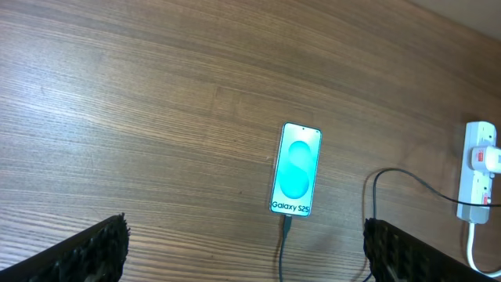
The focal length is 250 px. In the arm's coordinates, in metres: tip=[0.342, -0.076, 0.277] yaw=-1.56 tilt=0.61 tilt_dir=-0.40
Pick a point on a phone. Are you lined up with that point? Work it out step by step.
Phone: at (296, 163)
Spot straight below the gripper: (196, 183)
Gap right in the picture ≈ 0.158 m
Gap up in the picture ≈ 0.030 m
Picture right, in the arm's axes = (cos(yaw), sin(yaw)) = (cos(-1.56), sin(-1.56)) = (0.011, -1.000)
Picture up, in the arm's axes = (-sin(yaw), cos(yaw)) = (1.000, 0.011)
Move = gap right * picture right + gap up * picture up = 0.158 * (0.011, -1.000) + 0.030 * (1.000, 0.011) = (0.032, -0.158) m
Target = tip + move = (0.342, -0.076) + (0.032, -0.158) = (0.374, -0.234) m
Distance to move = sqrt(0.032^2 + (-0.158)^2) = 0.161 m
Lined up (within 0.02 m)? 0.161 >= 0.02, so no
